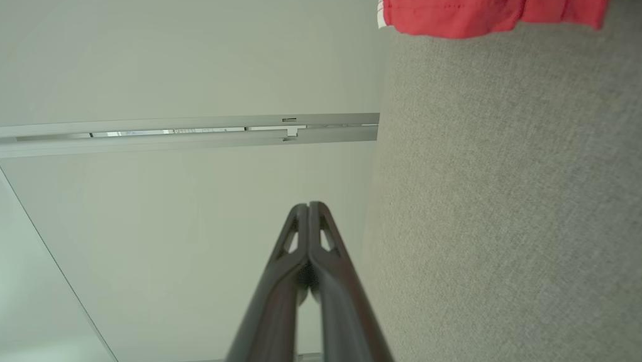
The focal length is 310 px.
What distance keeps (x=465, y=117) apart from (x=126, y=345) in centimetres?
112.2

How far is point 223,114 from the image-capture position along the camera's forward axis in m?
0.564

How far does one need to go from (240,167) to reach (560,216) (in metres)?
0.542

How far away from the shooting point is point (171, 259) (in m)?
0.726

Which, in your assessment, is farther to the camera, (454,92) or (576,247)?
(454,92)

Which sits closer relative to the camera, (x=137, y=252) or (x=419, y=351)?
(x=419, y=351)

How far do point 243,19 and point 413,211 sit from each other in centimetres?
39.7

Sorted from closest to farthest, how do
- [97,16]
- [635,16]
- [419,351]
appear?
1. [635,16]
2. [419,351]
3. [97,16]

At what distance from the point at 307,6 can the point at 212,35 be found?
0.158 meters

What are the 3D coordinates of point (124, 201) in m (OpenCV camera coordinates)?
(-0.417, 0.044, 0.628)

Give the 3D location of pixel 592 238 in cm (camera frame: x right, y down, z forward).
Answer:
(11.8, 2.5, 13.9)

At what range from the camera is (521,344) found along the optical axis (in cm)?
18.3

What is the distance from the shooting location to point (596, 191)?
13.7cm

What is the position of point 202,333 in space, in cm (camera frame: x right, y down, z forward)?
(-35.4, 46.0, 89.6)

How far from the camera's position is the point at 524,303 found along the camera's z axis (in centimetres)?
18.0

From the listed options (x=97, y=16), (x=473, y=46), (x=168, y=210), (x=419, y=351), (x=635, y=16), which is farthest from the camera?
(x=168, y=210)

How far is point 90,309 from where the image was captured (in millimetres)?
793

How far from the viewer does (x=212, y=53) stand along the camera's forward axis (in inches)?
19.98

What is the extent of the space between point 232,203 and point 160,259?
0.253 m

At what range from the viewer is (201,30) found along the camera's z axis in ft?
1.602

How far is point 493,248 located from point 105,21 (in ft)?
1.954

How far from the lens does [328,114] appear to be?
591 millimetres

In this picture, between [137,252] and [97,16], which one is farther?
[137,252]
